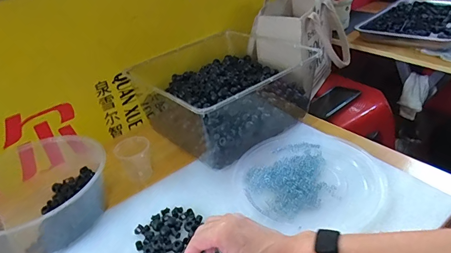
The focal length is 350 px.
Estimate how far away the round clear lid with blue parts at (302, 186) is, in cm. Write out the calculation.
Edges: (234, 179), (387, 179)
True size ≈ 27.3 cm
Apparent size = 387 - 234 = 153 px
Depth = focal length · true size / apparent size = 350 · 27.3 / 153 = 62.5 cm
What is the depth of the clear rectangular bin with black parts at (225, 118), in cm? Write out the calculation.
Edges: (153, 128), (318, 49)
True size ≈ 41.0 cm
Apparent size = √((318 - 153)² + (128 - 49)²) = 183 px
Depth = focal length · true size / apparent size = 350 · 41.0 / 183 = 78.4 cm
